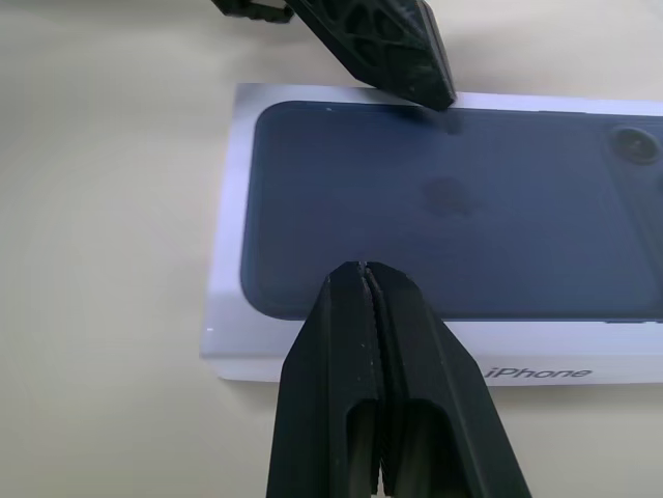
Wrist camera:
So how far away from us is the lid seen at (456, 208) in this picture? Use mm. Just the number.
110
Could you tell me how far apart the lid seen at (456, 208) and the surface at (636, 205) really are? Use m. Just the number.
0.053
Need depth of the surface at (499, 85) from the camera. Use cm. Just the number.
17.7
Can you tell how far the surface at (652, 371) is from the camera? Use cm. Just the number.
9.9
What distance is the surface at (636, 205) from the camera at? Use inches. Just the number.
4.5
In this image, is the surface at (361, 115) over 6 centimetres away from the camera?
Yes
